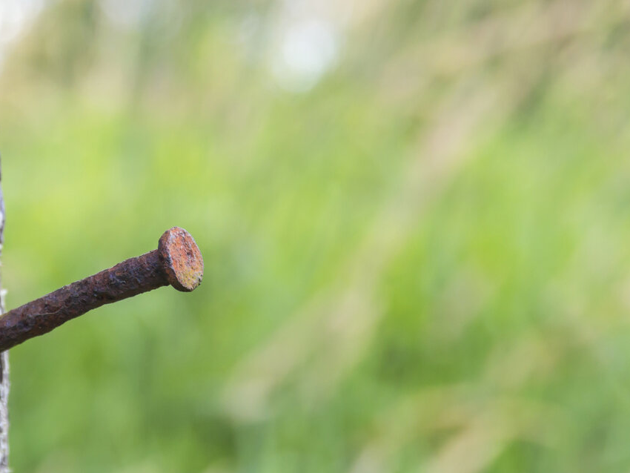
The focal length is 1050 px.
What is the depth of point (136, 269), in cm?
16.0
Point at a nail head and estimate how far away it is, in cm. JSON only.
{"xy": [181, 259], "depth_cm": 16.1}
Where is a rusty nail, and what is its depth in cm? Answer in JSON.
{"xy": [67, 307], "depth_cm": 16.4}
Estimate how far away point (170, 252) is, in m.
0.159
